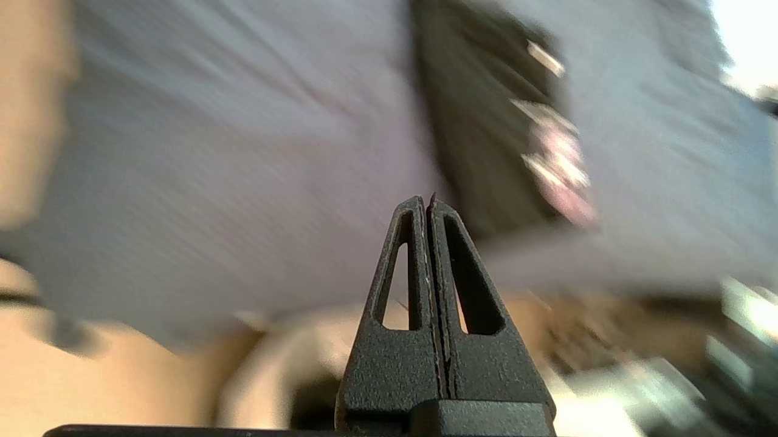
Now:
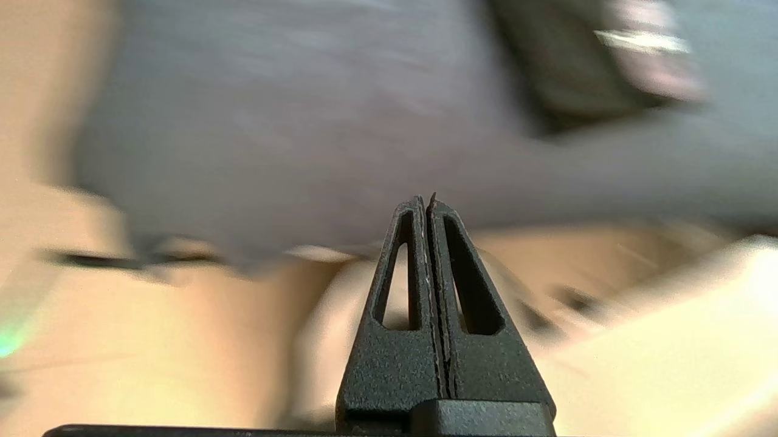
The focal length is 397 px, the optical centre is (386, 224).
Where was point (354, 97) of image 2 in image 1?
[302, 219]
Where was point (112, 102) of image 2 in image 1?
[56, 222]
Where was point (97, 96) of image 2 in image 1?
[40, 214]
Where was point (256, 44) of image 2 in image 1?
[213, 172]
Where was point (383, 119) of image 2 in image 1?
[327, 238]
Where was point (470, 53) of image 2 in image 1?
[408, 176]
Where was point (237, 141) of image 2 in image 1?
[187, 264]
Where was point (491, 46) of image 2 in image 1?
[427, 169]
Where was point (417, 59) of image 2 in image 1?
[362, 183]
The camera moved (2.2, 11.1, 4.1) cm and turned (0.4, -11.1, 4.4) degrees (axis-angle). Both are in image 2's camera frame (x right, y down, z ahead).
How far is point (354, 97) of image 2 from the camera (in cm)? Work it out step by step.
Match in image 1: (302, 219)
Lens distortion: small
Corrected for the turn = (302, 219) rotated by (-0.4, 11.1, -4.4) degrees = (380, 225)
Parallax in y = 225 - 97 = 128 px
Pixels from centre = 225 - 224 = 1 px
Depth = (focal length * move down - pixels from centre * move ahead) / parallax = (397 * 11.1 - 1 * 4.1) / 128 = (4406.7 - 4.1) / 128 = 4402.6 / 128 = 34.4 cm
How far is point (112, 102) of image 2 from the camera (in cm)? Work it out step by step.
Match in image 1: (56, 222)
Lens distortion: small
Corrected for the turn = (56, 222) rotated by (-0.4, 11.1, -4.4) degrees = (170, 244)
Parallax in y = 244 - 102 = 142 px
Pixels from centre = 244 - 224 = 20 px
Depth = (focal length * move down - pixels from centre * move ahead) / parallax = (397 * 11.1 - 20 * 4.1) / 142 = (4406.7 - 82) / 142 = 4324.7 / 142 = 30.5 cm
